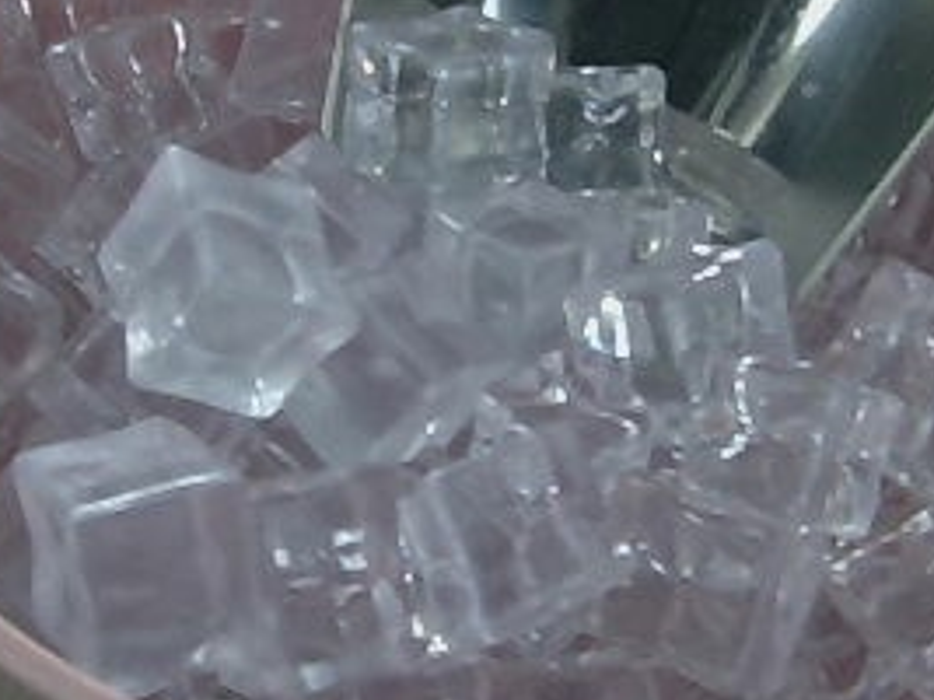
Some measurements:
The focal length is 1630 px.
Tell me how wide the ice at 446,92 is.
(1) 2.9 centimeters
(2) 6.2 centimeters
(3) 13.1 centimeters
(1) 2.9 centimeters
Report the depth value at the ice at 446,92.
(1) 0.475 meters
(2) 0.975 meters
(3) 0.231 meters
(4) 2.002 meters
(3) 0.231 meters
